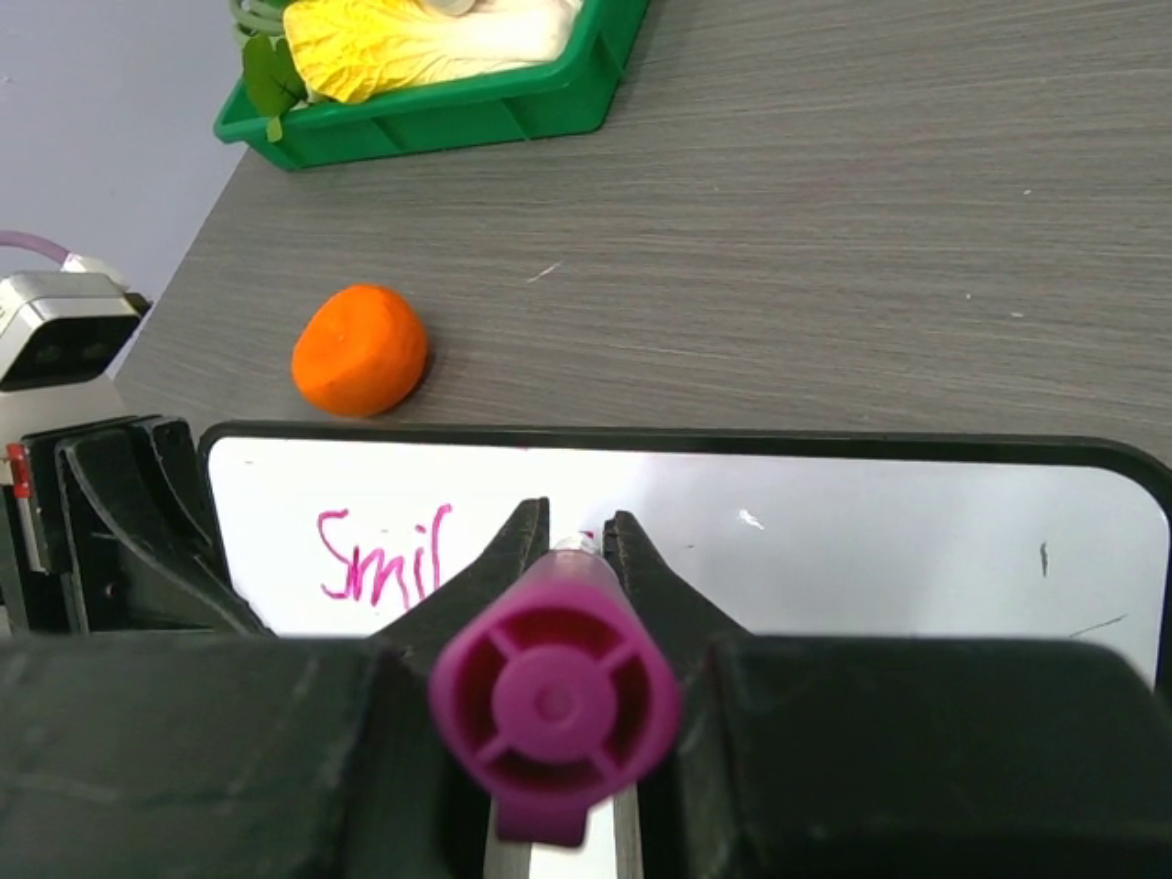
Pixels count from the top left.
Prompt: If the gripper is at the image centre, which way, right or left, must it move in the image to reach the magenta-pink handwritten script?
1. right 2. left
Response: 2. left

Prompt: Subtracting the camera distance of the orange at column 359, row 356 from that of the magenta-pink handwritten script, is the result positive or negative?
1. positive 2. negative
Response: 2. negative

